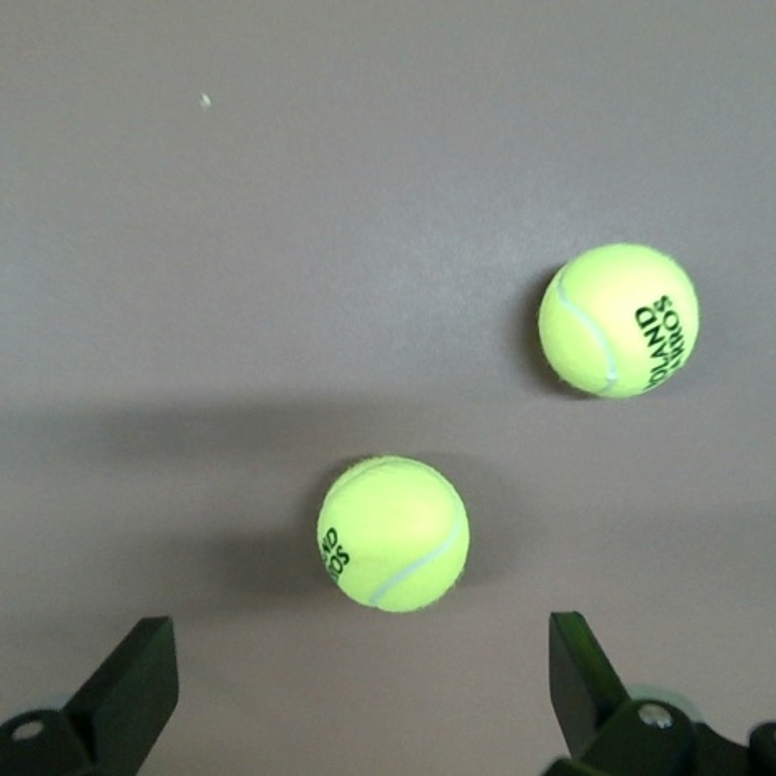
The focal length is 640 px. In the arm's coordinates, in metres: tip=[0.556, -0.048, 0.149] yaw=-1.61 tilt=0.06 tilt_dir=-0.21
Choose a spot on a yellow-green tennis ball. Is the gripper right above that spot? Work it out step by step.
Yellow-green tennis ball: at (392, 525)
Going straight down, the gripper lands at: (374, 526)
Offset right in the image ≈ 0.007 m
Offset up in the image ≈ 0.000 m
Image right, in the arm's axes = (cos(yaw), sin(yaw)) = (cos(-1.61), sin(-1.61)) = (-0.039, -0.999)
Image up, in the arm's axes = (-sin(yaw), cos(yaw)) = (0.999, -0.039)
Move = offset right × image right + offset up × image up = 0.007 × (-0.039, -0.999) + 0.000 × (0.999, -0.039) = (0.000, -0.007) m
Goal = tip + move = (0.556, -0.048) + (0.000, -0.007) = (0.556, -0.055) m
Distance to move = √(0.000² + (-0.007)²) = 0.007 m
Lined up (within 0.02 m)? 0.007 < 0.02, so yes
